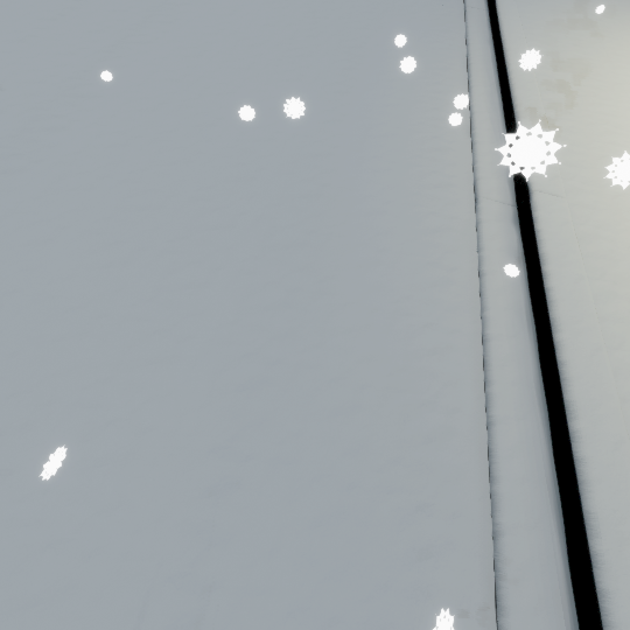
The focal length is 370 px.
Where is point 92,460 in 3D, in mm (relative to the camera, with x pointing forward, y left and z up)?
(2124, 1288, -834)

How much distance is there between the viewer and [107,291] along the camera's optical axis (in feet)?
8.75

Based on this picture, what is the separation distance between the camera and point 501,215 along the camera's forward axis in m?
3.70

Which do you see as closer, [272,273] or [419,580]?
[419,580]

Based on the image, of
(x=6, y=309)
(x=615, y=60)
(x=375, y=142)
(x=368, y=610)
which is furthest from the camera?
(x=615, y=60)

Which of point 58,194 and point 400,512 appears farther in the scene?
point 58,194

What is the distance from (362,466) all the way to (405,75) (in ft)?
16.4

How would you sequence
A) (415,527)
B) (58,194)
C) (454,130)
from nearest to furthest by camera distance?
(415,527) < (58,194) < (454,130)

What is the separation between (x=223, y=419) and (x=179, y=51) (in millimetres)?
4576

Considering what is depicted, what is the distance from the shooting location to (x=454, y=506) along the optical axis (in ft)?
7.82

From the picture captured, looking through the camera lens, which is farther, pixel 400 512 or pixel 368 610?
pixel 400 512

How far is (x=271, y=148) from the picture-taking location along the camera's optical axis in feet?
12.3

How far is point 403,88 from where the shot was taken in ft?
15.7

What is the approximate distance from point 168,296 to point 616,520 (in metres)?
3.05

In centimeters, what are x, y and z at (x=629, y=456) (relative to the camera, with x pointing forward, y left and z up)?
(242, -188, -84)

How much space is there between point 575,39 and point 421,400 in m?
6.63

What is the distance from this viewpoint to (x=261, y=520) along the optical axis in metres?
2.15

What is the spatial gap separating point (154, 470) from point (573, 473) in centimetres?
248

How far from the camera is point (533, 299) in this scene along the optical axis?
3.19 m

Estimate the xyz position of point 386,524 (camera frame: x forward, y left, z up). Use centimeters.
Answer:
(226, -41, -120)

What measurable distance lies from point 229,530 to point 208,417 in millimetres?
636

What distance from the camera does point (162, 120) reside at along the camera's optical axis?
3.69 m

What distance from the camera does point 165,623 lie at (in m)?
1.86
